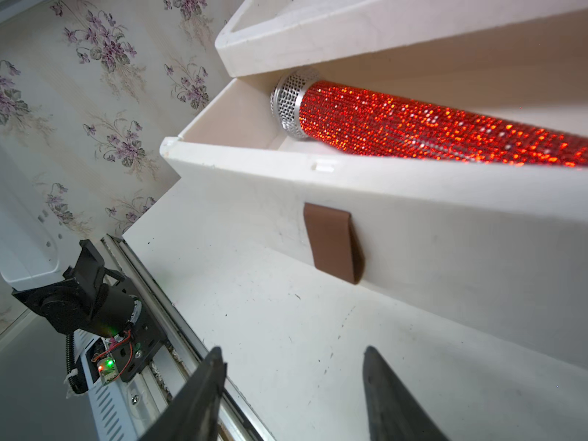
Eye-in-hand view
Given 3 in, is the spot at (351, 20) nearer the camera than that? No
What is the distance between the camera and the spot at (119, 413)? About 311 mm
